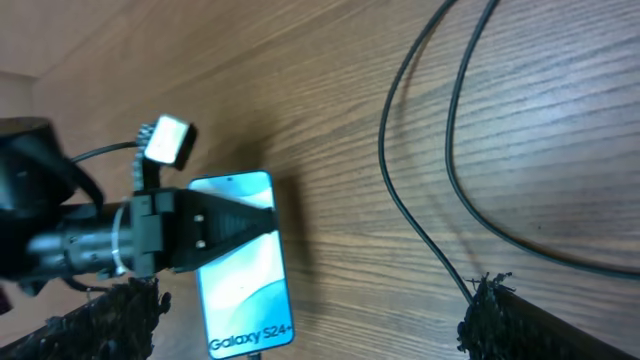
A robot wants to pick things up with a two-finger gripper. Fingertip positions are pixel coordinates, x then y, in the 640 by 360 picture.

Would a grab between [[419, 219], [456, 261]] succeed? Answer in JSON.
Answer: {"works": false, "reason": "too_narrow"}

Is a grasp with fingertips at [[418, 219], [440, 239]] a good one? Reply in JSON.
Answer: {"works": false, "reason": "too_narrow"}

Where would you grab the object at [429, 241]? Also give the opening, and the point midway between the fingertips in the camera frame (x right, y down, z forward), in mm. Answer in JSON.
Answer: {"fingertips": [[394, 220], [430, 207]], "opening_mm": 33, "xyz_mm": [78, 30, 269]}

